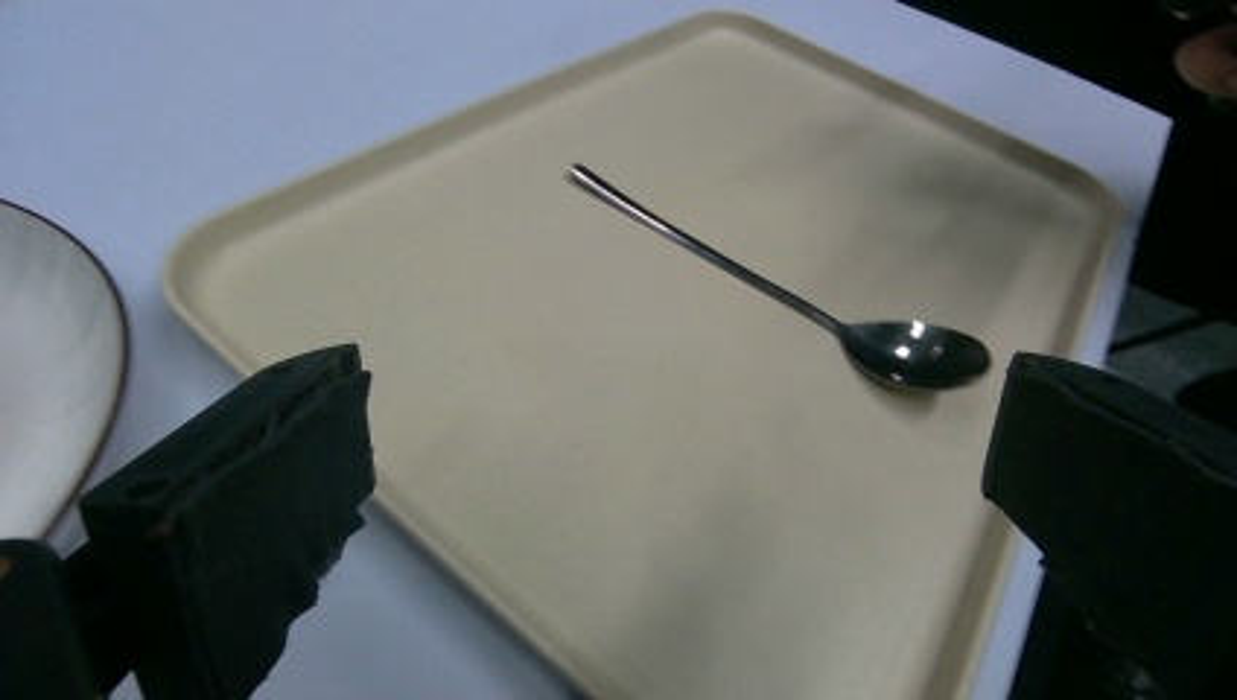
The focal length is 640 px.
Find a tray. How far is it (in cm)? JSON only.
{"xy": [707, 508], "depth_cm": 18.8}
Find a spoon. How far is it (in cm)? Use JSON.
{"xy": [911, 354], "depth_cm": 23.2}
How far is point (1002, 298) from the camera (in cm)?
27.8
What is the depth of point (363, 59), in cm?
32.7
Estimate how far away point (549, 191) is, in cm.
27.6
